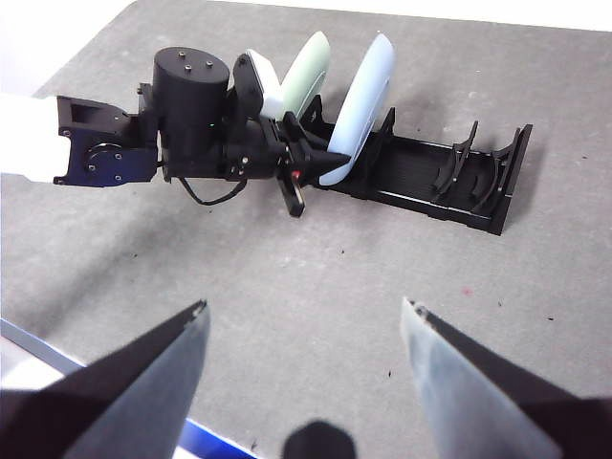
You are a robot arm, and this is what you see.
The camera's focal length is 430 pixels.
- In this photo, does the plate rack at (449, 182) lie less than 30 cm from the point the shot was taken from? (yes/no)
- No.
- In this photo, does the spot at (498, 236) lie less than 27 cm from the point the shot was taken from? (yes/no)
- No.
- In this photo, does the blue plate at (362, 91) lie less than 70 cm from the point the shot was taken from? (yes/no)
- Yes.
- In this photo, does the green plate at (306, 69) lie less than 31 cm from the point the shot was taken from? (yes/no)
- No.
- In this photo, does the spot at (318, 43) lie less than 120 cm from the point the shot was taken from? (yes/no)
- Yes.
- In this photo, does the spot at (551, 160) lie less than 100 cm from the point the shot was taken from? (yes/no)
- Yes.
